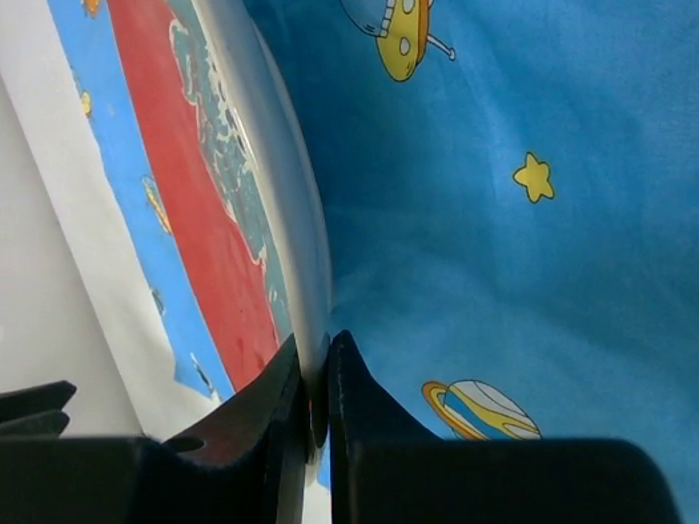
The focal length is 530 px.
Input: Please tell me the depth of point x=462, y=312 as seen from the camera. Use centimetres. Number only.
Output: 16.3
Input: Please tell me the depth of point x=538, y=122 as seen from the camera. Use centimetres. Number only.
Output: 11.9
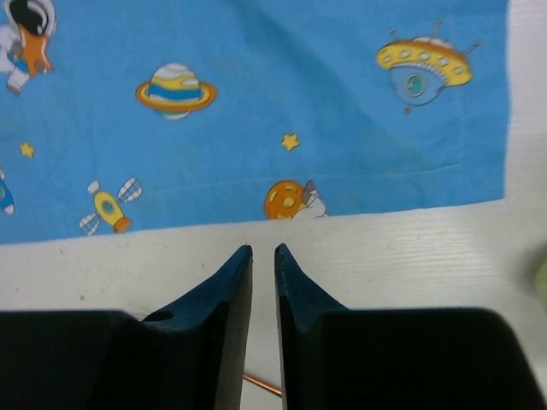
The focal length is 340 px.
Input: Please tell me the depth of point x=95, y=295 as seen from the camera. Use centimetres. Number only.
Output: 30.5
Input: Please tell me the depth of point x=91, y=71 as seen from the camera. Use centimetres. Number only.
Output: 24.1
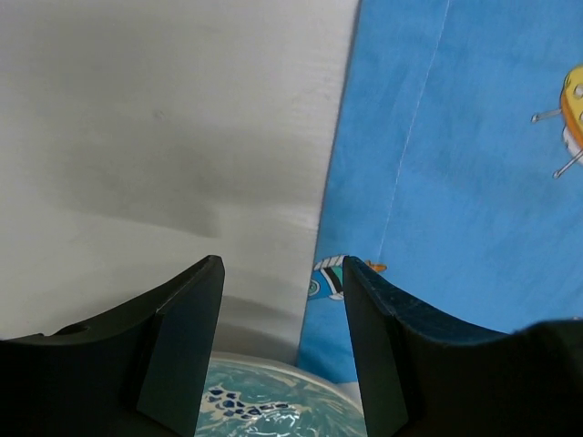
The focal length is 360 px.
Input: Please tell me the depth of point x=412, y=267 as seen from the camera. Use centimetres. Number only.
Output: 16.8
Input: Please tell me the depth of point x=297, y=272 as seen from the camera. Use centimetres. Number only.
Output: 16.9
